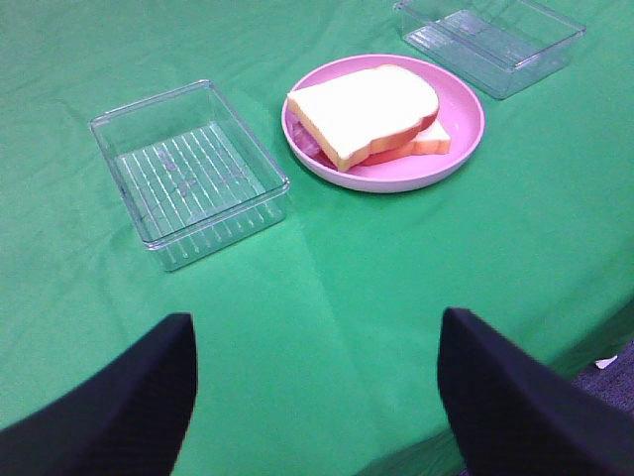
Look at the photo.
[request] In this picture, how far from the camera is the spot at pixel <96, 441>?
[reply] About 0.068 m
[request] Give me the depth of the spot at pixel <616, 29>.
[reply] About 0.664 m
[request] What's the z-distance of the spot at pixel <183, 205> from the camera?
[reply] About 0.479 m
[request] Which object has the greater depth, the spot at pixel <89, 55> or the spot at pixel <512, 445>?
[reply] The spot at pixel <89, 55>
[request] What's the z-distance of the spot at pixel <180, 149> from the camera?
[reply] About 0.533 m
